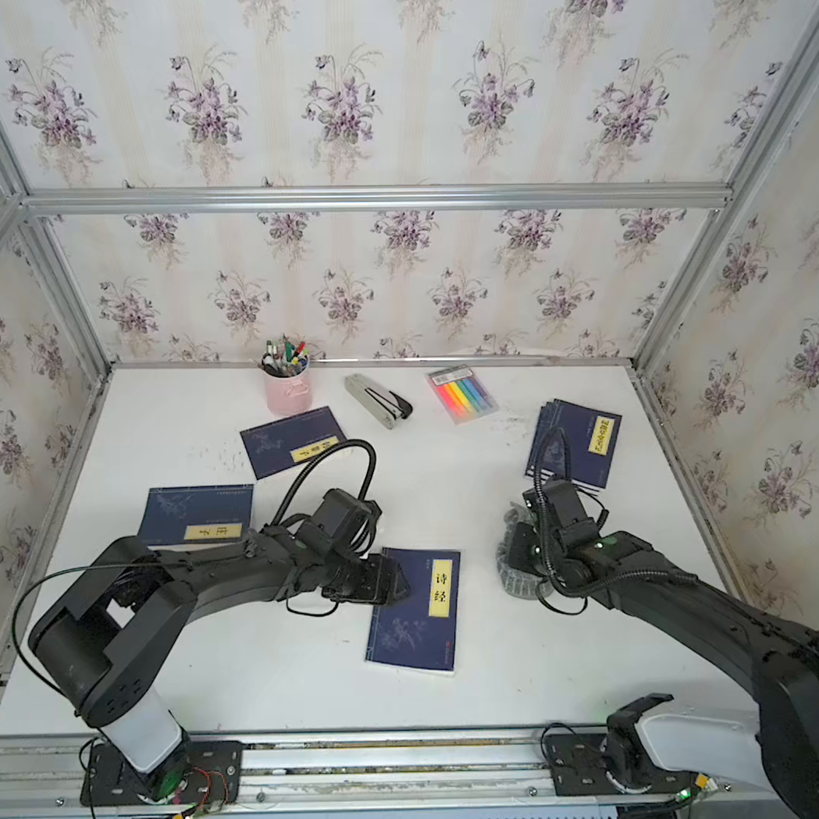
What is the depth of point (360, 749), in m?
0.777
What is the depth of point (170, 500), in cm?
101.0
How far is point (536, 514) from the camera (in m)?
0.718
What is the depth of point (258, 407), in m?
1.159
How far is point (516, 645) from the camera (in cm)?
86.0
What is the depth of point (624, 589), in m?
0.592
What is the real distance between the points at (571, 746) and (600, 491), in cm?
41.9
